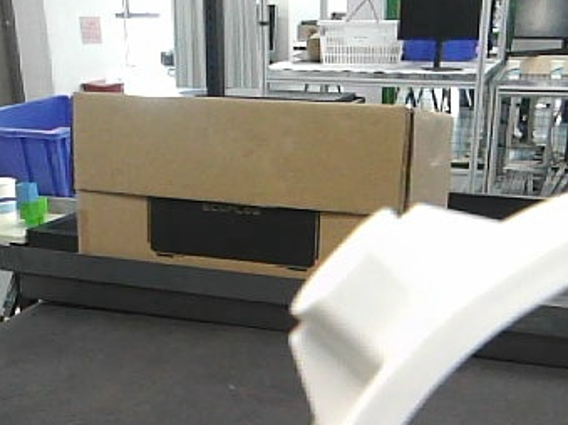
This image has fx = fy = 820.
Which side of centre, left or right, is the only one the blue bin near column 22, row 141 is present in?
Left

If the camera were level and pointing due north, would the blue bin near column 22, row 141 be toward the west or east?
West

